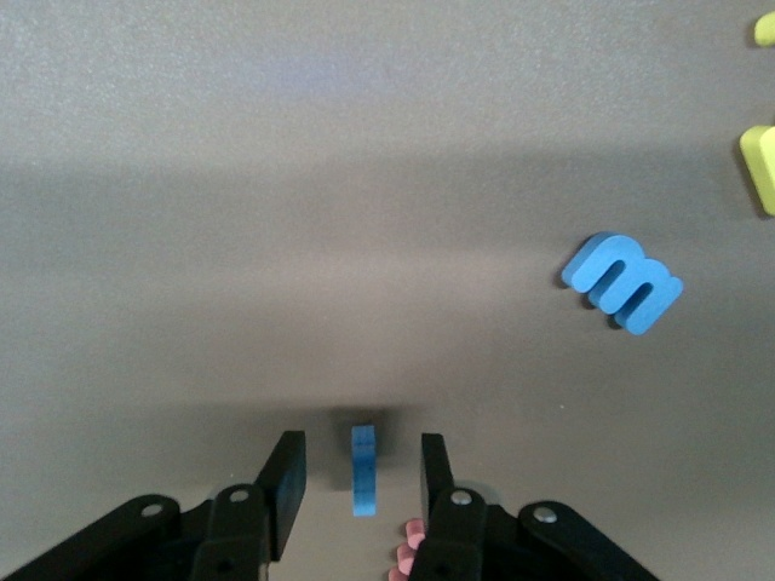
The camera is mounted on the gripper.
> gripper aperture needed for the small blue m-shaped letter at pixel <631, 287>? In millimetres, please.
22 mm
